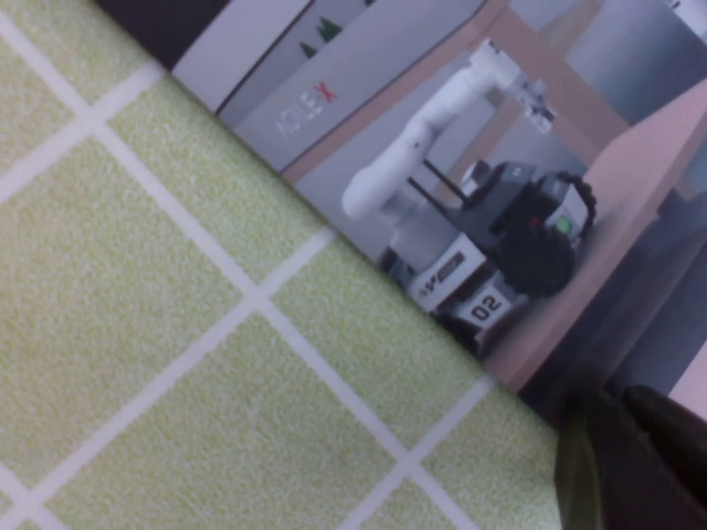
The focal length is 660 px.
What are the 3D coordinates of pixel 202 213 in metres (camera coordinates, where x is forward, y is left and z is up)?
(0.167, 0.037, 0.015)

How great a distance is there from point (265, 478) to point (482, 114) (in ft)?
0.381

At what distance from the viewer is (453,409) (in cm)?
17.7

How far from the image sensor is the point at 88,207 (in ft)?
0.532

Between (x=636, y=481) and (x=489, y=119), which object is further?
(x=489, y=119)

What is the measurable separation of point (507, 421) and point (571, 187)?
71mm

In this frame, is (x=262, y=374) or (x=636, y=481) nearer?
(x=636, y=481)

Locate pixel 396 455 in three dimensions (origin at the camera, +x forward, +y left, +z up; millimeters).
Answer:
(175, -12, -48)

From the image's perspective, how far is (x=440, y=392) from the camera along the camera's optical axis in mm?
176

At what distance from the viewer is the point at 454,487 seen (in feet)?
0.577

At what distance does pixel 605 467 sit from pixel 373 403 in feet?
0.304

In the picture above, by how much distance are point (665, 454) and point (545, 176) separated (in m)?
0.115

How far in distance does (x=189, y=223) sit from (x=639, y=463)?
4.60 inches

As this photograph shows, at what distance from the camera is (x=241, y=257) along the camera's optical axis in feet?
0.552

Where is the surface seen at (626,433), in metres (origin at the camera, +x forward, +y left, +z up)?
(0.093, -0.038, -0.022)

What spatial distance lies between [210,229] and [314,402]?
2.03 inches

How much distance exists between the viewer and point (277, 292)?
170mm

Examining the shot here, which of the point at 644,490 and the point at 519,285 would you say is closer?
the point at 644,490

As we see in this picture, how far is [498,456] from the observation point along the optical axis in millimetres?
178

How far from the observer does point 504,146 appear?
0.192 meters

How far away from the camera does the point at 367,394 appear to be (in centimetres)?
17.4
